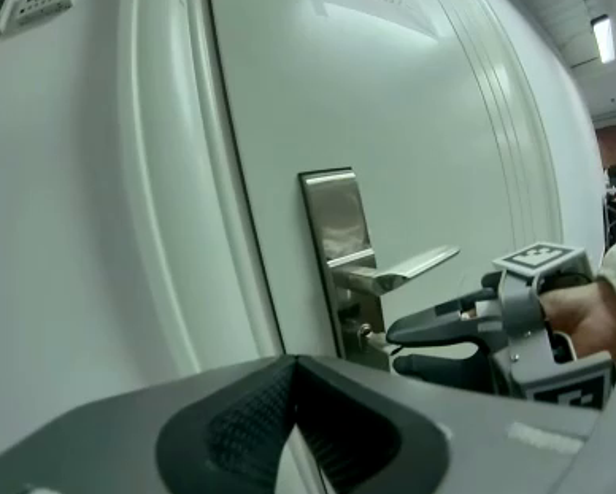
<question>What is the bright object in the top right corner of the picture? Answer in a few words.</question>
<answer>a ceiling light</answer>
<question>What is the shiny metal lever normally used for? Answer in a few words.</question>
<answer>opening the door</answer>
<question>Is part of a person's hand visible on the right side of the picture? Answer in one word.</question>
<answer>Yes</answer>
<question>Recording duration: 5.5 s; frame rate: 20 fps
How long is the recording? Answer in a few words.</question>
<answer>5.5 s</answer>
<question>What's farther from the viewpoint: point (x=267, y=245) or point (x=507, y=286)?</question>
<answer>point (x=267, y=245)</answer>
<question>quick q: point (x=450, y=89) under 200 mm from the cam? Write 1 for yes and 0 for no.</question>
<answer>0</answer>
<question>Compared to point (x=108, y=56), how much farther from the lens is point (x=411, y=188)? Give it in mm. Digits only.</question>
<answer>155</answer>
